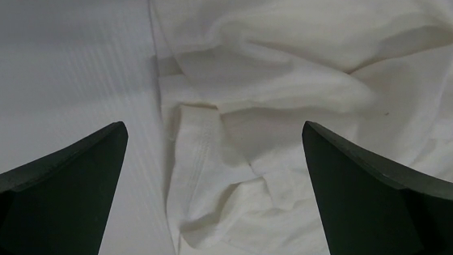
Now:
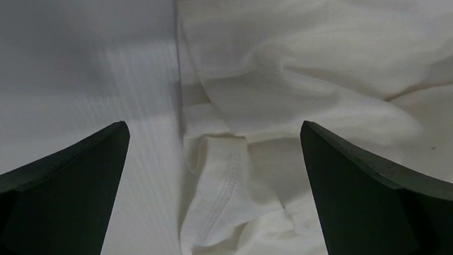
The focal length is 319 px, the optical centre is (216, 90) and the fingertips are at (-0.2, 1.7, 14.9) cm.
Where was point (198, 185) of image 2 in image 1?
[176, 151]
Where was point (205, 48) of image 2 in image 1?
[176, 26]
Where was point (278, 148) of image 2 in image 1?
[247, 116]
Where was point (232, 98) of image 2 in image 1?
[202, 70]
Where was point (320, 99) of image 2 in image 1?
[280, 69]
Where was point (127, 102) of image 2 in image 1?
[110, 76]
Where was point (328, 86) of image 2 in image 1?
[284, 55]
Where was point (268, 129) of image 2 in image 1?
[236, 97]
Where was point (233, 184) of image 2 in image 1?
[206, 148]
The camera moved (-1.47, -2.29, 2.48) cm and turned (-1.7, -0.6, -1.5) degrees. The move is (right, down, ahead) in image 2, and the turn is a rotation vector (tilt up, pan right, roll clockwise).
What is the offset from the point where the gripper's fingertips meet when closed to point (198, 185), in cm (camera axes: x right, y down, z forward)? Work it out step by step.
In image 1: (176, 151)
Lens distortion: small
With the camera's turn undone = (176, 151) rotated by (1.7, 0.6, 1.5) degrees = (178, 140)
Parallax in y = 140 - 185 = -45 px
Pixels from centre = 140 - 90 = 50 px
Depth = (focal length · move down - pixels from centre · move ahead) / parallax = (319 · (-2.29) - 50 · 2.48) / (-45) = (-730.51 - 124) / (-45) = -854.51 / (-45) = 19.0 cm
Right of the camera = (x - centre x) · depth / focal length = (198 - 216) · 19.0 / 319 = -1.1 cm
Down from the camera = (y - centre y) · depth / focal length = (185 - 90) · 19.0 / 319 = 5.7 cm
Offset = (right, down, depth) - fingertips = (-1.1, 5.7, 19.0) - (-0.2, 1.7, 14.9) = (-0.9, 4.0, 4.1) cm
Is that point where the fingertips would close? no
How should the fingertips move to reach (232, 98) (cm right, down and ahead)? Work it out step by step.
In image 1: (202, 70)
Lens distortion: small
With the camera's turn undone = (202, 70) rotated by (1.7, 0.6, 1.5) degrees = (206, 60)
Parallax in y = 60 - 98 = -38 px
Pixels from centre = 60 - 90 = -30 px
Depth = (focal length · move down - pixels from centre · move ahead) / parallax = (319 · (-2.29) - (-30) · 2.48) / (-38) = (-730.51 - (-74.4)) / (-38) = -656.11 / (-38) = 17.3 cm
Right of the camera = (x - centre x) · depth / focal length = (232 - 216) · 17.3 / 319 = 0.9 cm
Down from the camera = (y - centre y) · depth / focal length = (98 - 90) · 17.3 / 319 = 0.4 cm
Offset = (right, down, depth) - fingertips = (0.9, 0.4, 17.3) - (-0.2, 1.7, 14.9) = (1.1, -1.3, 2.4) cm
Is that point where the fingertips would close? no
